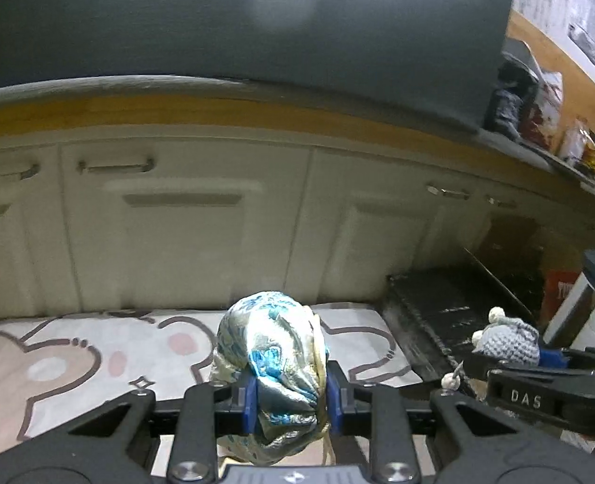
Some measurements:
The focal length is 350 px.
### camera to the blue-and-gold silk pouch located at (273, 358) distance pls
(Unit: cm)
12.9 cm

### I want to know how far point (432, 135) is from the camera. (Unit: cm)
49.3 cm

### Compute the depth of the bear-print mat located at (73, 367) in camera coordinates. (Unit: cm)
40.2 cm

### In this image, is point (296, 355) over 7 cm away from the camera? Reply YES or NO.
YES

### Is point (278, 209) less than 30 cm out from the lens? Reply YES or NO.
NO

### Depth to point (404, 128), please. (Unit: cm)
47.5 cm

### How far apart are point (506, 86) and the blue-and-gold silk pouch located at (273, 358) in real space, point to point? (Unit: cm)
79.2 cm

